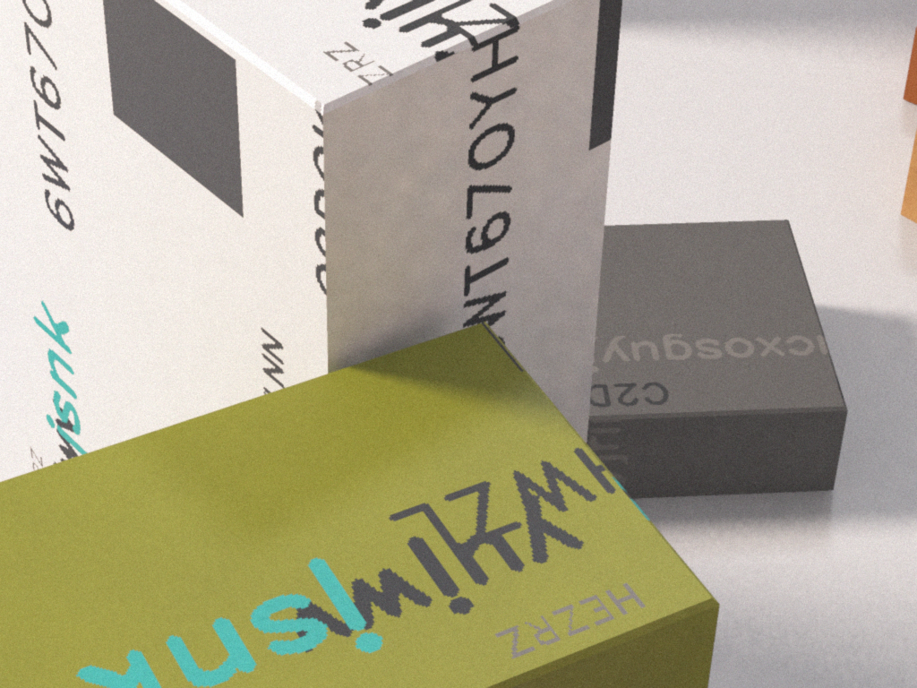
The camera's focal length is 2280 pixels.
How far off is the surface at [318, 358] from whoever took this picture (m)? 0.325 metres.
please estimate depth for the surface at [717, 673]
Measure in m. 0.506 metres.
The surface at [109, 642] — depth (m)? 0.283 metres.
